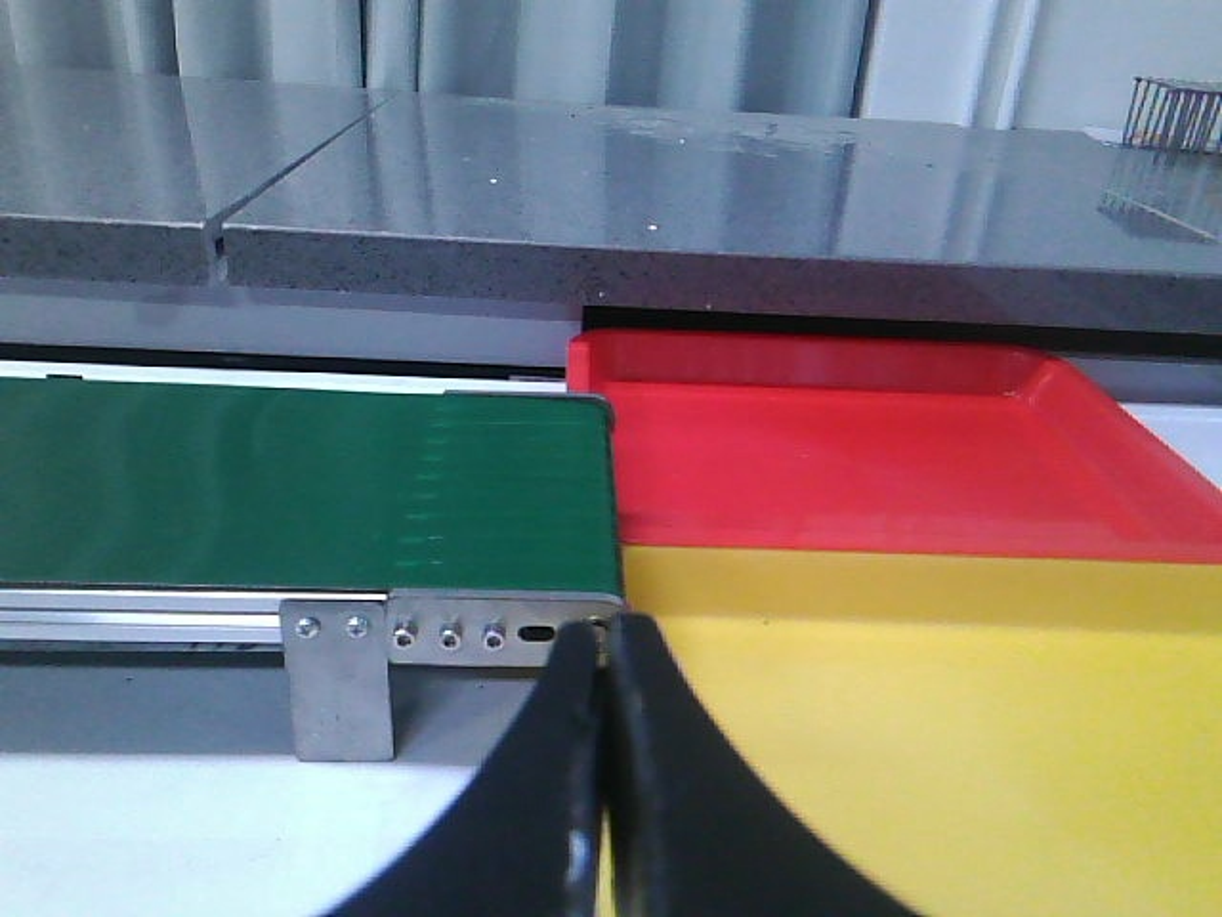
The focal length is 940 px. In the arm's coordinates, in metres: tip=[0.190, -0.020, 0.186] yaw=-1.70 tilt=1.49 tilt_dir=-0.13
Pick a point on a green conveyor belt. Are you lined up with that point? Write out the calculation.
Green conveyor belt: pixel (134, 482)
Going straight down, the gripper lands: below the image
Gap right in the image ~ -0.180 m
Gap up in the image ~ 0.219 m
Image right, in the arm's axes = (cos(yaw), sin(yaw)) = (cos(-1.70), sin(-1.70)) = (-0.129, -0.992)
Image up, in the arm's axes = (-sin(yaw), cos(yaw)) = (0.992, -0.129)
Move = gap right * image right + gap up * image up = -0.180 * (-0.129, -0.992) + 0.219 * (0.992, -0.129) = (0.240, 0.150) m
Target = tip + move = (0.190, -0.020) + (0.240, 0.150) = (0.430, 0.130) m
Length of the move = sqrt(0.240**2 + 0.150**2) = 0.283 m
Lined up (within 0.02 m)? 0.283 >= 0.02, so no
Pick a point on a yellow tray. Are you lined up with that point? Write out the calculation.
Yellow tray: pixel (995, 730)
Going straight down, the gripper lands: below the image
Gap right in the image ~ 0.144 m
Gap up in the image ~ 0.185 m
Image right, in the arm's axes = (cos(yaw), sin(yaw)) = (cos(-1.70), sin(-1.70)) = (-0.129, -0.992)
Image up, in the arm's axes = (-sin(yaw), cos(yaw)) = (0.992, -0.129)
Move = gap right * image right + gap up * image up = 0.144 * (-0.129, -0.992) + 0.185 * (0.992, -0.129) = (0.165, -0.167) m
Target = tip + move = (0.190, -0.020) + (0.165, -0.167) = (0.355, -0.187) m
Length of the move = sqrt(0.165**2 + (-0.167)**2) = 0.235 m
Lined up (within 0.02 m)? 0.235 >= 0.02, so no
